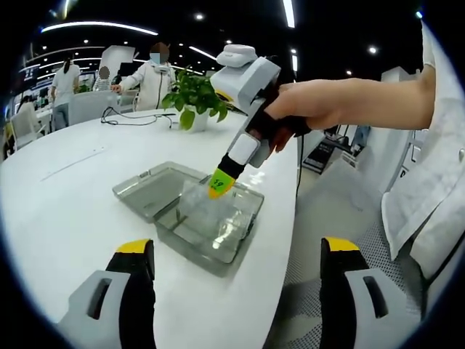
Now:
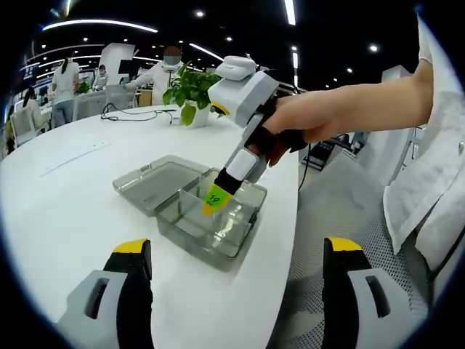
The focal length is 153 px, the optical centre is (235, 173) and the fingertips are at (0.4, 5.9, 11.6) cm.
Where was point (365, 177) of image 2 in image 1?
[363, 184]
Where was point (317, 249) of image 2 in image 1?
[314, 254]
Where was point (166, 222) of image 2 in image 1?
[164, 229]
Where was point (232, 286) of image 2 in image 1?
[229, 292]
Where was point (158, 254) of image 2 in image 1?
[157, 258]
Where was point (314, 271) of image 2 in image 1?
[311, 276]
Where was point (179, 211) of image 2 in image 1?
[177, 217]
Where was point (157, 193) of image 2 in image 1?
[156, 200]
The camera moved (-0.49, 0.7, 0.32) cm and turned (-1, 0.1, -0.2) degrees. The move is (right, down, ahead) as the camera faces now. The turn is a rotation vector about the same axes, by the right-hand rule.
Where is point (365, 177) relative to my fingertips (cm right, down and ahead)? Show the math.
Match in image 1: (363, 184)
Lens distortion: too large to triangulate
Depth by eye ≈ 21.3 cm
Right of the camera ≈ 24.5 cm
Down from the camera ≈ 0.8 cm
From the fingertips = (right, down, depth) - fingertips = (24.5, 0.8, 21.3) - (0.4, 5.9, 11.6) = (24.1, -5.1, 9.7) cm
Between the fingers? no
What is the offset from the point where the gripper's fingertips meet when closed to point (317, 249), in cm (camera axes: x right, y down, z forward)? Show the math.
Match in image 1: (314, 254)
Lens distortion: too large to triangulate
Depth by eye ≈ 20.3 cm
Right of the camera ≈ 13.3 cm
Down from the camera ≈ 12.3 cm
From the fingertips = (right, down, depth) - fingertips = (13.3, 12.3, 20.3) - (0.4, 5.9, 11.6) = (12.9, 6.4, 8.7) cm
Between the fingers? no
